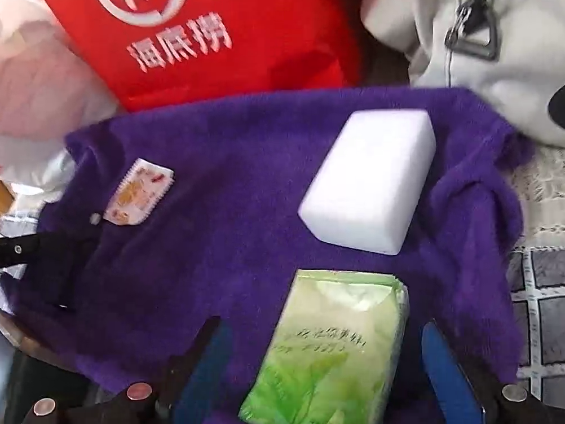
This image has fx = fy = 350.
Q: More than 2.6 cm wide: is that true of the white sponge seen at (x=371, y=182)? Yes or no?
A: Yes.
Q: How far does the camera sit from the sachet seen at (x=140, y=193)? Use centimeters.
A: About 25.4 cm.
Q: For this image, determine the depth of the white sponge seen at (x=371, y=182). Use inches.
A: About 6.6 in.
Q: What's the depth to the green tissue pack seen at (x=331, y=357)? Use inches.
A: About 5.1 in.
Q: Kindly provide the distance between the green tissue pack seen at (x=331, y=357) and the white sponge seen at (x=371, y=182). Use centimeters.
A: About 8.4 cm.
